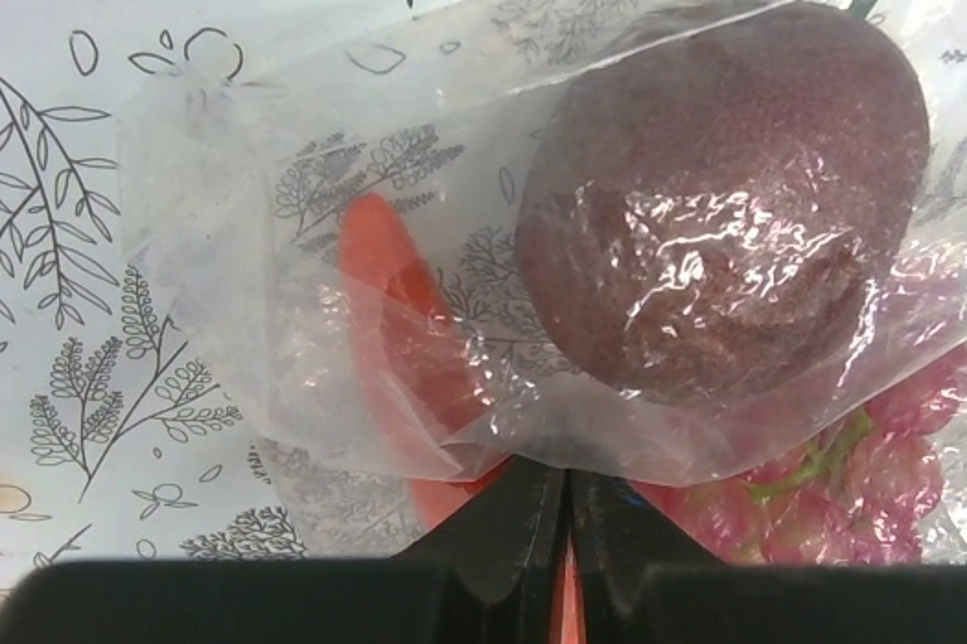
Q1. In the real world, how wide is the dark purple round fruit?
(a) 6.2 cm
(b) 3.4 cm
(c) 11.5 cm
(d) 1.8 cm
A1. a

